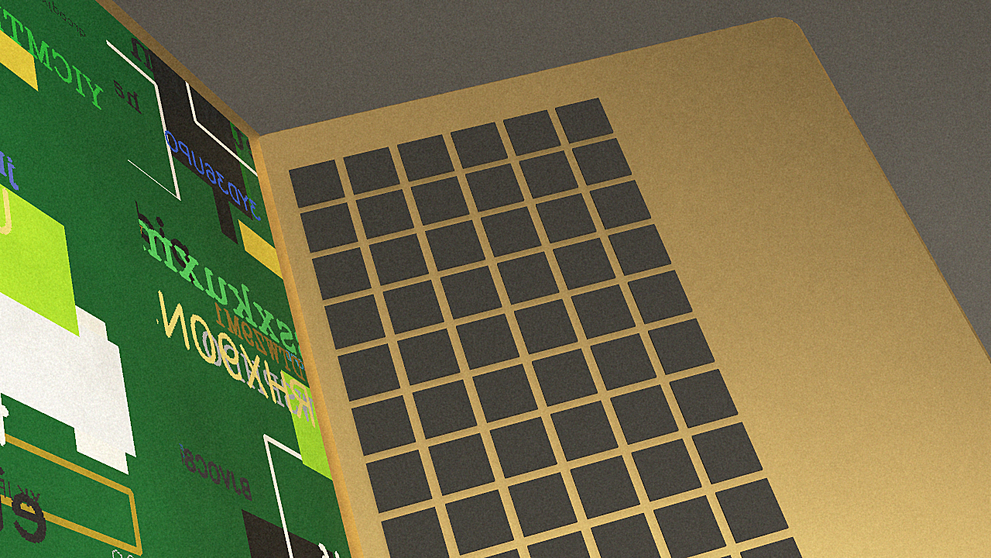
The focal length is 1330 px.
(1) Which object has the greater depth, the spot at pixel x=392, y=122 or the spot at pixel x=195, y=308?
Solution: The spot at pixel x=392, y=122.
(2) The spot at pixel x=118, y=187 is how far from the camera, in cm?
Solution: 34.2 centimetres.
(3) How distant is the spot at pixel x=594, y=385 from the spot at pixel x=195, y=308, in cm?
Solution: 12.5 centimetres.
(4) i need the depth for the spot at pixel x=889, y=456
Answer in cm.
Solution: 39.3 centimetres.
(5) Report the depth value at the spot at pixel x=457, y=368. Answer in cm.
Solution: 41.0 centimetres.
